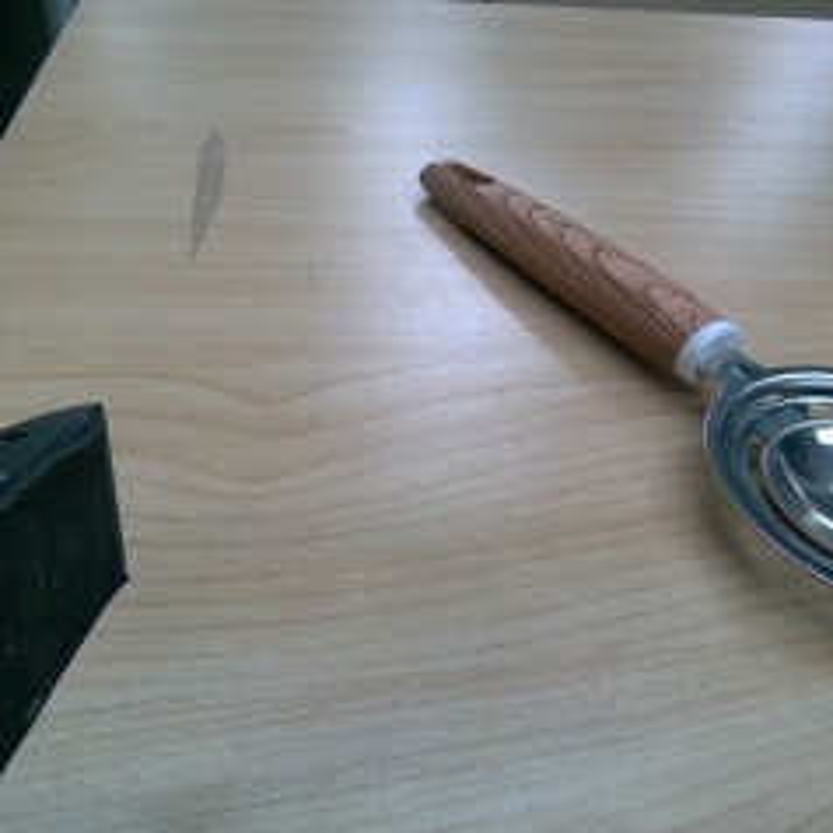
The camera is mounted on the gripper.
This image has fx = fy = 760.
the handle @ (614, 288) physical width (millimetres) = 19
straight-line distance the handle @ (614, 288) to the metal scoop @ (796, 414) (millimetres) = 54
